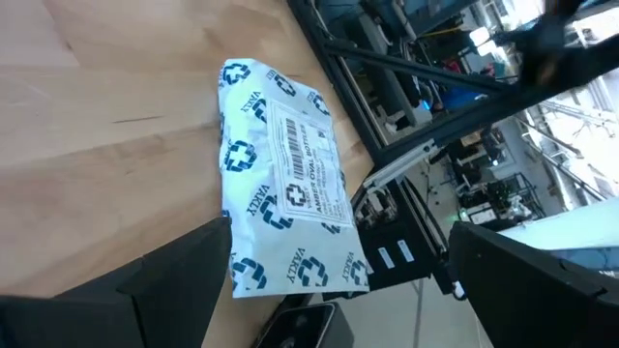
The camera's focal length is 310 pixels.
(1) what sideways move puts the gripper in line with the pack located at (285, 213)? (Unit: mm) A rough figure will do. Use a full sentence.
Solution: The sideways correction needed to align the end effector with the pack is 29 mm to the left.
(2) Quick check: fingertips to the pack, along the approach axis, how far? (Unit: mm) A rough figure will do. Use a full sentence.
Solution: Projected onto the approach axis, the distance from the fingertips to the pack comes to 100 mm.
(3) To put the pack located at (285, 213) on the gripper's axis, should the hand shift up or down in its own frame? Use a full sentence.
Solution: To aim directly at the pack located at (285, 213), the end effector must shift, in its own frame, down.
